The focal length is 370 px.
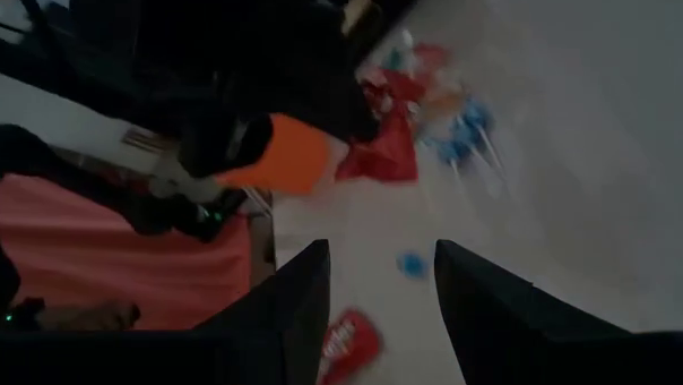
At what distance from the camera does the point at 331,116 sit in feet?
0.60

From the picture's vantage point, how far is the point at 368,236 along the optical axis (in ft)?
1.39

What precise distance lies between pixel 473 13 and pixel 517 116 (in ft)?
0.52

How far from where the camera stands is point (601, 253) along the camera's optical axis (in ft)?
0.78

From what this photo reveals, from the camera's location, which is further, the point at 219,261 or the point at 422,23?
the point at 219,261

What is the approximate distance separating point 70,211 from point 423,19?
2.23 m

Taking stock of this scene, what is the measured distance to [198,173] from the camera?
0.24m

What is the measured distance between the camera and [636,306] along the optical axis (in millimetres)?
213

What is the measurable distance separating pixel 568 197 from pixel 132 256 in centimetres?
234.9

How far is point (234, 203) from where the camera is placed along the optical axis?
31.13 inches

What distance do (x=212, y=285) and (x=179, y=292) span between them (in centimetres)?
20.7

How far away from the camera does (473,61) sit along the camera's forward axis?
380mm

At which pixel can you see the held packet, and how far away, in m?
(381, 153), 0.191 m

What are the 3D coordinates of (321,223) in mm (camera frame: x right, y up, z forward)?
(-27, -43, 505)

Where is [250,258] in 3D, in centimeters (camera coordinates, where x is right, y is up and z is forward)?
(-63.9, -46.6, 260.4)

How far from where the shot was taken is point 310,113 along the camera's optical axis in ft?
0.62

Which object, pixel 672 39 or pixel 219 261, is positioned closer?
pixel 672 39
